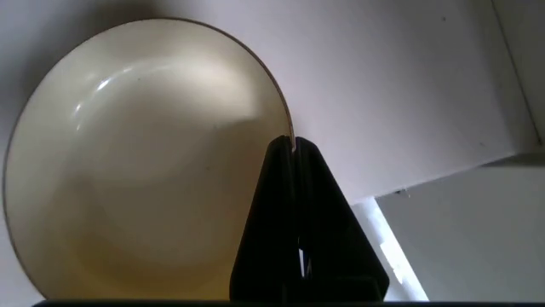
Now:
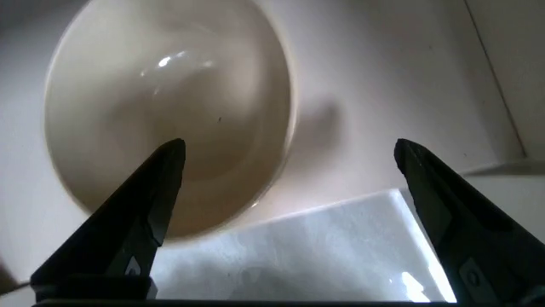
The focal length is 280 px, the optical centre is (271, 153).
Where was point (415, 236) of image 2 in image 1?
[374, 222]
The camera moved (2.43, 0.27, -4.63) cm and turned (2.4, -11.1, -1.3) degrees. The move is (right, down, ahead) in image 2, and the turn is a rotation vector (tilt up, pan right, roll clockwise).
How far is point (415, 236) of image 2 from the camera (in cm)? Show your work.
In image 1: (374, 222)
Lens distortion: small
Without the rotation = (374, 222) rotated by (-2.4, 11.1, 1.3) degrees = (441, 245)
Parallax in x = 441 − 415 = 26 px
Pixels from centre = 441 − 271 = 170 px
Depth = (focal length × move right − pixels from centre × move ahead) / parallax = (280 × 2.43 − 170 × (-4.63)) / 26 = (680.4 − (-787.1)) / 26 = 1467.5 / 26 = 56.4 cm
